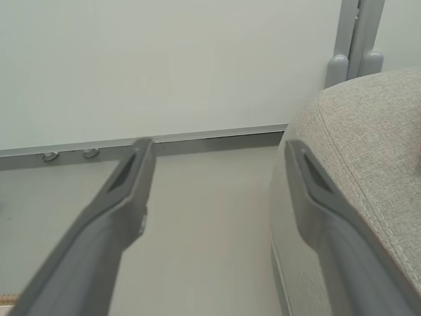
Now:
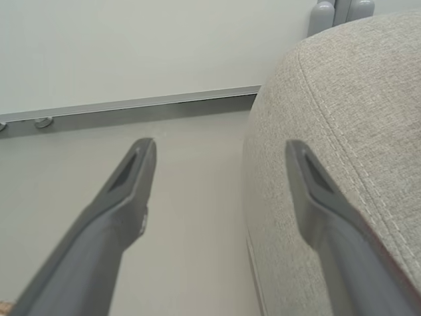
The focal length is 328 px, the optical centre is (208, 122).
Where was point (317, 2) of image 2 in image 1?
[333, 55]
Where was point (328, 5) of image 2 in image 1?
[343, 57]
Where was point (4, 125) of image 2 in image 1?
[56, 154]
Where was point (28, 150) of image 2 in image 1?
[77, 176]
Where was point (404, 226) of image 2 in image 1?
[391, 224]
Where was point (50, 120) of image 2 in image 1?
[97, 151]
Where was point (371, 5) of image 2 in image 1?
[380, 58]
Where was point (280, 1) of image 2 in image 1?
[301, 54]
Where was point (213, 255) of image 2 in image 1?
[243, 273]
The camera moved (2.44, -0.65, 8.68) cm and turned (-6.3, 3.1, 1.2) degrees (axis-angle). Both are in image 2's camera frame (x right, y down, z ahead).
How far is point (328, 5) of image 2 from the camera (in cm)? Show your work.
Same point in image 1: (343, 57)
Lens distortion: small
Without the rotation = (343, 57) rotated by (6.3, -3.1, -1.2) degrees = (324, 18)
Parallax in y = 18 - 5 = 13 px
Pixels from centre = 18 - 122 = -104 px
Depth = (focal length * move down - pixels from centre * move ahead) / parallax = (328 * (-0.65) - (-104) * 8.68) / 13 = (-213.2 - (-902.72)) / 13 = 689.52 / 13 = 53.0 cm
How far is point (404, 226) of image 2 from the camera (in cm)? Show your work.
Same point in image 1: (391, 224)
Lens distortion: small
Without the rotation = (391, 224) rotated by (6.3, -3.1, -1.2) degrees = (366, 180)
Parallax in y = 180 - 226 = -46 px
Pixels from centre = 180 - 122 = 58 px
Depth = (focal length * move down - pixels from centre * move ahead) / parallax = (328 * (-0.65) - 58 * 8.68) / (-46) = (-213.2 - 503.44) / (-46) = -716.64 / (-46) = 15.6 cm
